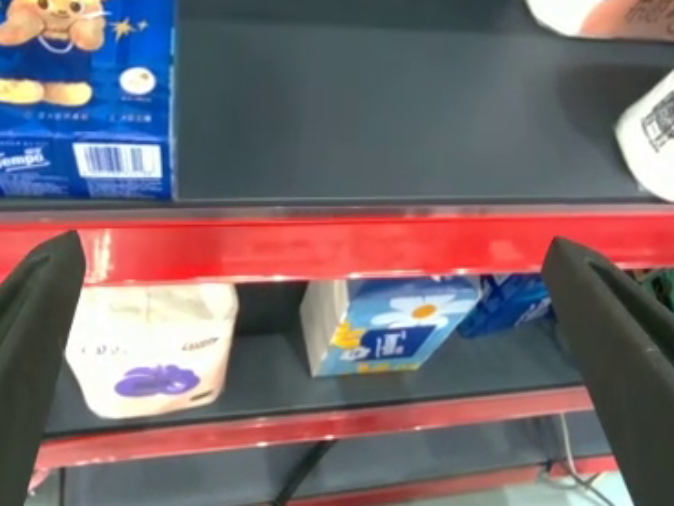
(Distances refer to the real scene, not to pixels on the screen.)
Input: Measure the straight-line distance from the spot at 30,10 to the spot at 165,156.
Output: About 0.105 metres.
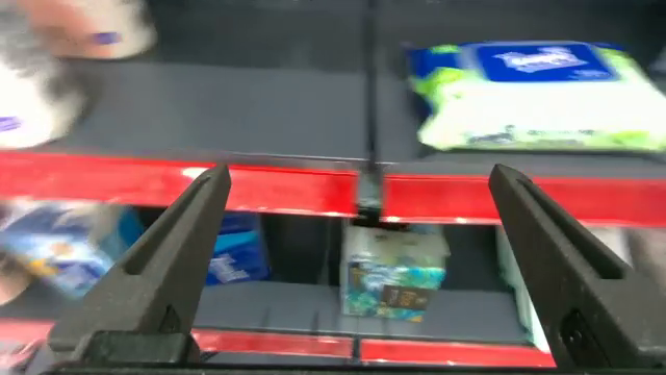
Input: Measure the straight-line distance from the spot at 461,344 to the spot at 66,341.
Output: About 0.644 metres.
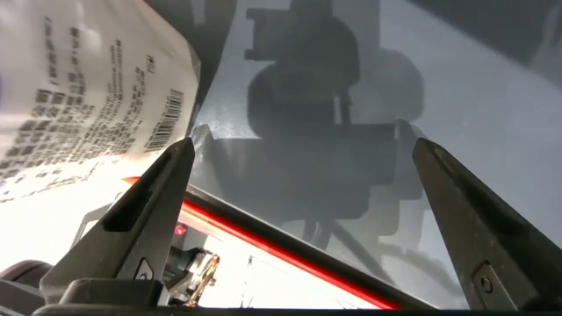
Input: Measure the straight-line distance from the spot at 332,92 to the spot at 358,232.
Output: About 0.075 metres.
